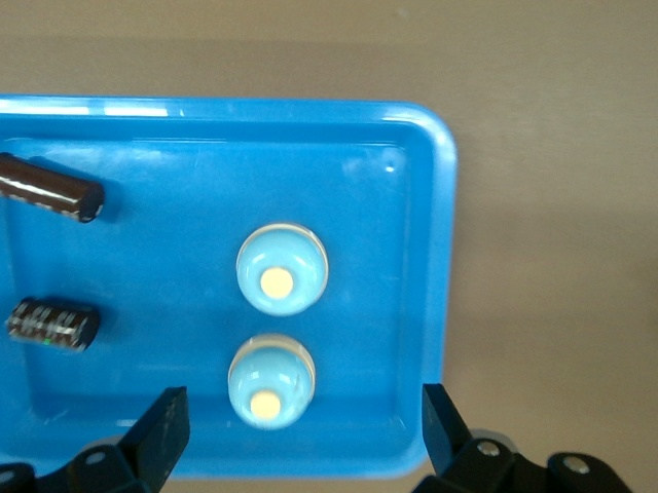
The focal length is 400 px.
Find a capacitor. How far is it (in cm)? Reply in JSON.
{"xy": [74, 197], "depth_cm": 24.5}
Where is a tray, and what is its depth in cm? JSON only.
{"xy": [195, 174], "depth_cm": 27.6}
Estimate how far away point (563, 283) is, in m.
0.297
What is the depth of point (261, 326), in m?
0.299
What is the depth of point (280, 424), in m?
0.272
